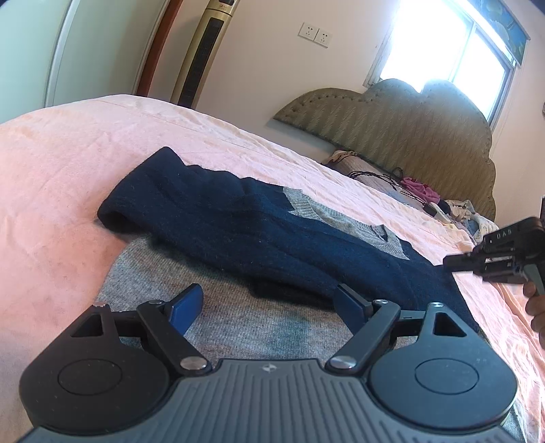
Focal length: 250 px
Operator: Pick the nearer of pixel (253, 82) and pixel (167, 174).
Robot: Pixel (167, 174)
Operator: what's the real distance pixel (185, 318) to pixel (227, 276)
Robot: 60 mm
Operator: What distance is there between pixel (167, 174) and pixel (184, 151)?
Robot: 131 mm
